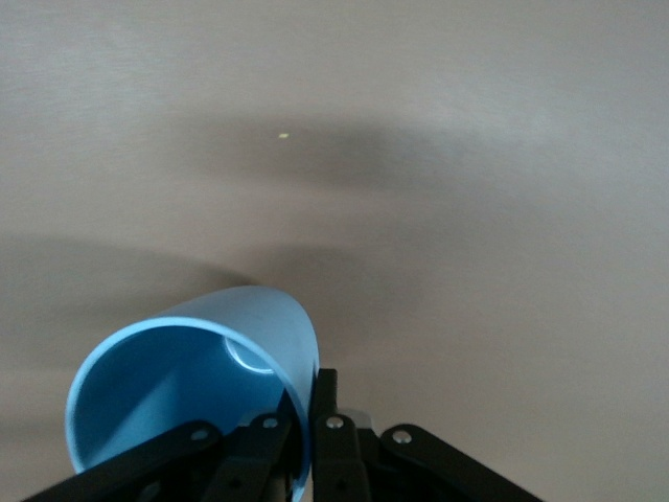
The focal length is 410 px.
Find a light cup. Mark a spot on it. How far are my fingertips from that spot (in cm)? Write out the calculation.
Where the fingertips would meet: at (312, 408), depth ≈ 16.4 cm
Light cup: at (179, 388), depth ≈ 18.8 cm
Forward = object depth − fingertip depth = 18.8 − 16.4 = 2.4 cm
Right of the fingertips ≈ -6.4 cm
Down from the fingertips ≈ 0.0 cm
Total distance = √(forward² + right² + down²) = √(2.4² + (-6.4)² + 0.0²) = 6.8 cm
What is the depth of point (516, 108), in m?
0.245
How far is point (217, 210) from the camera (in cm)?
22.0
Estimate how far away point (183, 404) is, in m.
0.187
